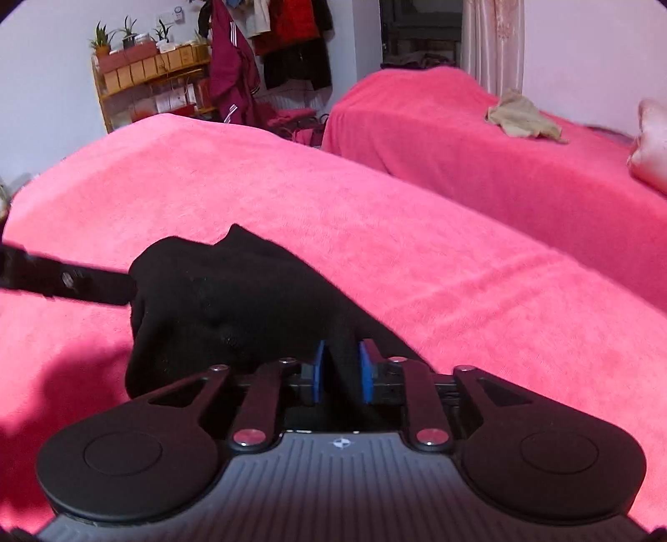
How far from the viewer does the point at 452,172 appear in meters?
0.712

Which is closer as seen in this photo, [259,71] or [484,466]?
[484,466]

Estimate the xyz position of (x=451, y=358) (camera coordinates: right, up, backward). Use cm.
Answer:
(7.6, -6.0, -19.4)

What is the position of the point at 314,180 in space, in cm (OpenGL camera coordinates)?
(-3.0, 11.4, -39.1)

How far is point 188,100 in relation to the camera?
4.399 ft

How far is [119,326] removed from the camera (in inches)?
8.46

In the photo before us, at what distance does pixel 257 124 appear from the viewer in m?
1.528

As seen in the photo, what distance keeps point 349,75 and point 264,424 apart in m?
1.925

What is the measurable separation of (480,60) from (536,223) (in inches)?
37.45

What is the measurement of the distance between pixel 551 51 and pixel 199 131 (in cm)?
125.6

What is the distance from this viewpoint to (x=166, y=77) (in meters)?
1.189

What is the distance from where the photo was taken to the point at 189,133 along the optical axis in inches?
19.55

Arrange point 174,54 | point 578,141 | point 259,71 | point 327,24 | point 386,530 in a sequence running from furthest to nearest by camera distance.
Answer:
point 259,71
point 327,24
point 174,54
point 578,141
point 386,530

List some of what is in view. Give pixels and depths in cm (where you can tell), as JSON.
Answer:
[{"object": "black pants", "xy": [233, 300]}, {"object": "beige cloth", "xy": [520, 114], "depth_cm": 69.3}]

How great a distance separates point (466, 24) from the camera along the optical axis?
0.972m

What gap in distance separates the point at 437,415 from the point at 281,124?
1.867m

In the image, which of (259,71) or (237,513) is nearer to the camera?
(237,513)

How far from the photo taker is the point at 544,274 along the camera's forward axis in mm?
239
